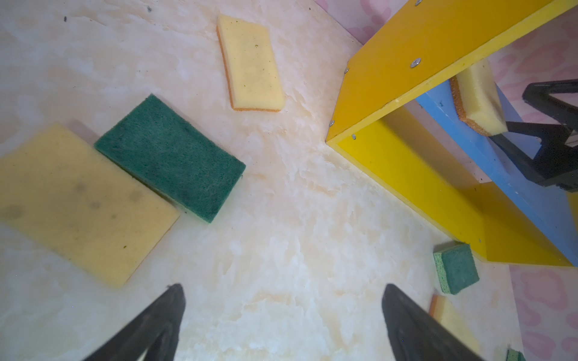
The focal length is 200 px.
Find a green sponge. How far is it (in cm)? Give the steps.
Position in the image: (153, 143)
Edges: (149, 187), (193, 127)
Size in pixels = √((193 − 149)² + (187 − 127)²) = 74 px
Physical size ≈ 6.8 cm
Depth = focal length × physical size ÷ size in pixels = 200 × 6.8 ÷ 74 = 18.4 cm
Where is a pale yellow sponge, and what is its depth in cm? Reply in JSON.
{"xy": [71, 199], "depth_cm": 15.3}
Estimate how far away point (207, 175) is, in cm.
20.6
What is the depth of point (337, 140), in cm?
31.0
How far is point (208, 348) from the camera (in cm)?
19.0
